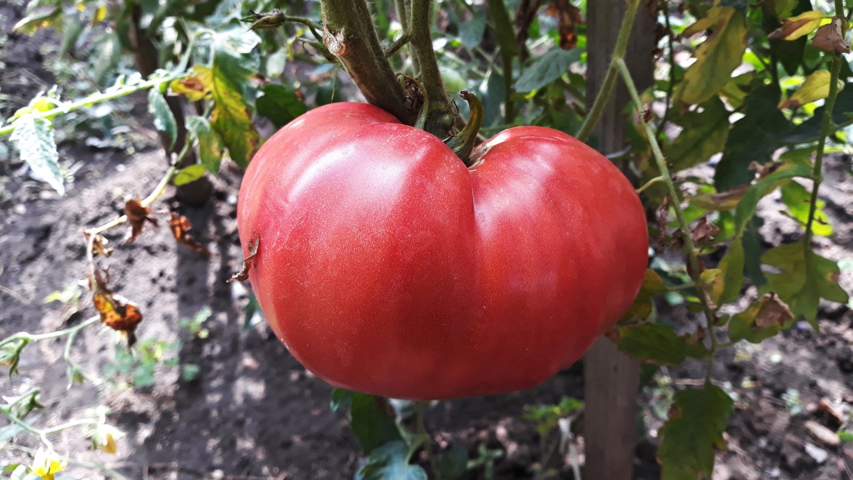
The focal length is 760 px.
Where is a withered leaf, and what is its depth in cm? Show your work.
Location: (114, 306)
Edges: (91, 275), (136, 342)
Apparent span = sqrt((136 - 91)^2 + (342 - 275)^2) = 81 px
Actual span ≈ 3.4 cm
Depth = focal length * actual span / apparent span = 760 * 3.4 / 81 = 31.9 cm
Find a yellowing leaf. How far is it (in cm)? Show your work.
Location: (233, 121)
Edges: (217, 72), (247, 165)
Apparent span = sqrt((247 - 217)^2 + (165 - 72)^2) = 98 px
Actual span ≈ 4.2 cm
Depth = focal length * actual span / apparent span = 760 * 4.2 / 98 = 32.6 cm
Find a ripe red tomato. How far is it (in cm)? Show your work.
Location: (435, 254)
Edges: (241, 233), (643, 271)
Apparent span = sqrt((643 - 241)^2 + (271 - 233)^2) = 404 px
Actual span ≈ 11.5 cm
Depth = focal length * actual span / apparent span = 760 * 11.5 / 404 = 21.6 cm
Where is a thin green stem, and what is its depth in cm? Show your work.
Location: (679, 214)
Edges: (620, 58), (710, 381)
Apparent span = sqrt((710 - 620)^2 + (381 - 58)^2) = 335 px
Actual span ≈ 11.6 cm
Depth = focal length * actual span / apparent span = 760 * 11.6 / 335 = 26.3 cm
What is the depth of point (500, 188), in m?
0.223
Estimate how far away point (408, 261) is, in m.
0.207
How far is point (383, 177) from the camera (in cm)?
21.0
